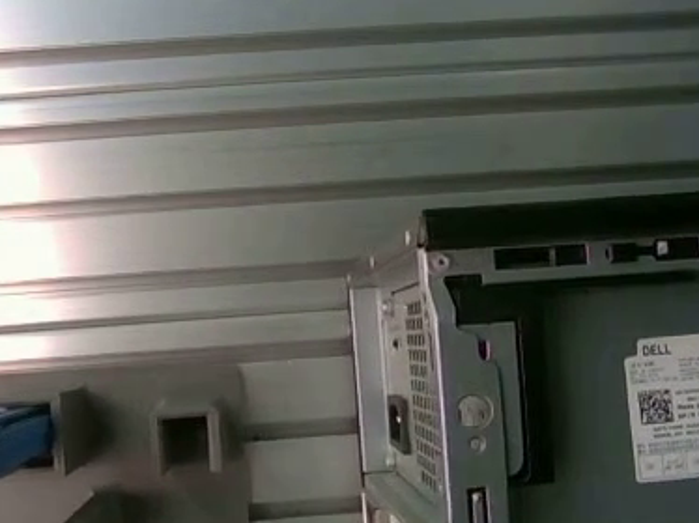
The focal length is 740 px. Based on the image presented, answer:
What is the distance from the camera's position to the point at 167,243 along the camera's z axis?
0.367 metres

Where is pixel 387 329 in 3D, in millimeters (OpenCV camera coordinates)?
(18, 33, 354)

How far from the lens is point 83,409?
0.340 m

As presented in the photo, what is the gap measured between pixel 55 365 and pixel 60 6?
0.183 metres

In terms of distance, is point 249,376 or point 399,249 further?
point 249,376

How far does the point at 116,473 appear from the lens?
1.134 ft

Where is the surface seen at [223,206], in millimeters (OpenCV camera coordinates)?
(-64, -28, 372)

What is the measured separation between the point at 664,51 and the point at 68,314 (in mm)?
336

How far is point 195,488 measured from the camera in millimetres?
351

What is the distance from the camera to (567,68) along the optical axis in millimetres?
402

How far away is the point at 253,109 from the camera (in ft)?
1.245

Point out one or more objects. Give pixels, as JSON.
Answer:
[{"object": "computer case", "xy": [427, 400]}]

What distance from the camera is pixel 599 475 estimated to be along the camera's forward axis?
0.220m

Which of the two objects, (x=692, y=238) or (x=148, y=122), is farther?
(x=148, y=122)

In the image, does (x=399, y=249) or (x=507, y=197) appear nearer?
(x=399, y=249)

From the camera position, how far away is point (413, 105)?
390mm

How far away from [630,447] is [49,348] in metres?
0.267

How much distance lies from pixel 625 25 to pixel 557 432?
26.8cm
